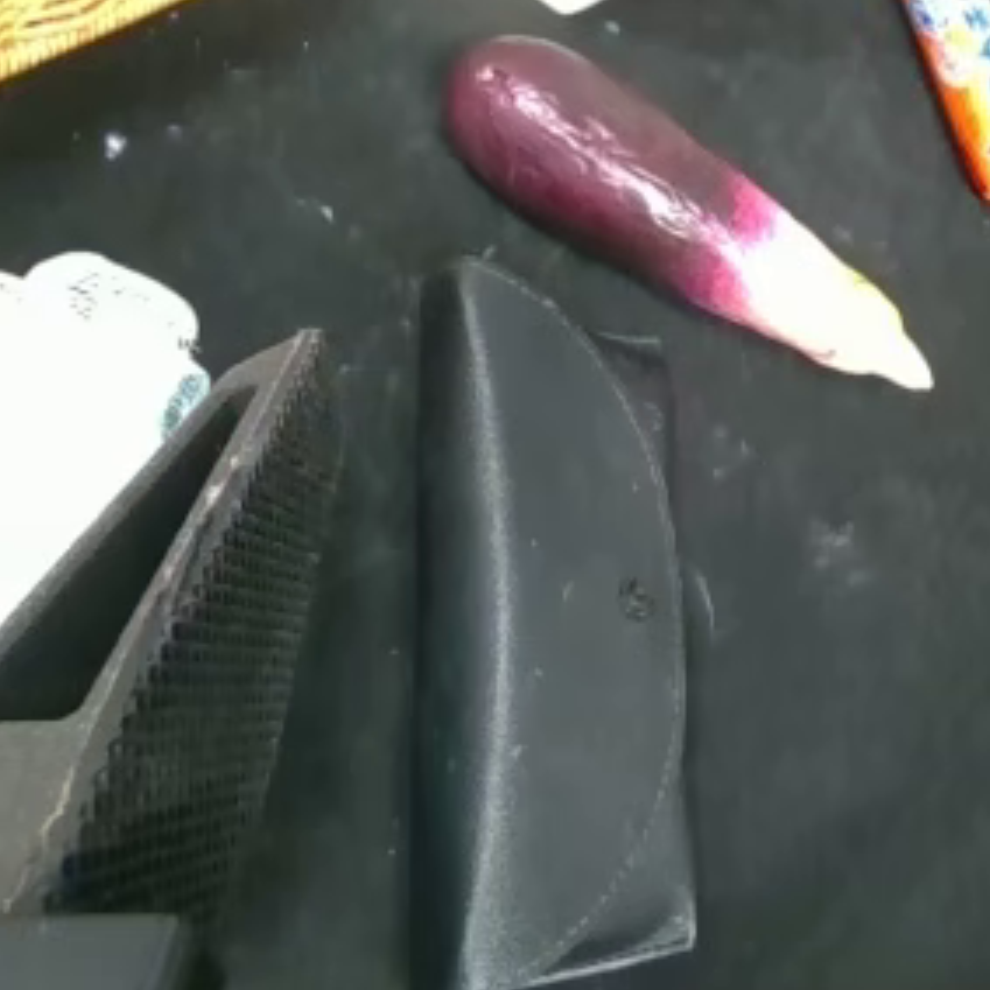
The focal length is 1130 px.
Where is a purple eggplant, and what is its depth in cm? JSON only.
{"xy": [571, 148], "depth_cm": 31.4}
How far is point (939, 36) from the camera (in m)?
0.403
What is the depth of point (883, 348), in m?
0.349
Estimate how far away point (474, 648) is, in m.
0.255
